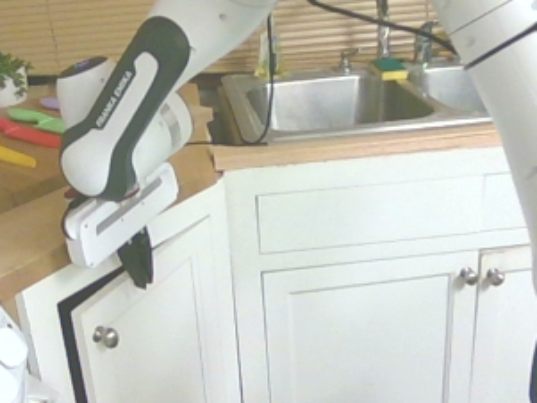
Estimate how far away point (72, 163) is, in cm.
79.9
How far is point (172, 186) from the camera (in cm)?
105.4
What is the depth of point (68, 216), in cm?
92.0
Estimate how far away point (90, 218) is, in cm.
93.1
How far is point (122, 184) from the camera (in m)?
0.800
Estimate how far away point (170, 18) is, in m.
0.694
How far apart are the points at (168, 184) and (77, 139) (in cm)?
27.6
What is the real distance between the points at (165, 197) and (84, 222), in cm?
15.6
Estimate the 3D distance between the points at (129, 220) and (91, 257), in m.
0.080
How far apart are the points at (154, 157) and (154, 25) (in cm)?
19.3
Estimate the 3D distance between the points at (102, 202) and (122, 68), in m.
0.274
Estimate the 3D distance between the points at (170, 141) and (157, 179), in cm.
18.2
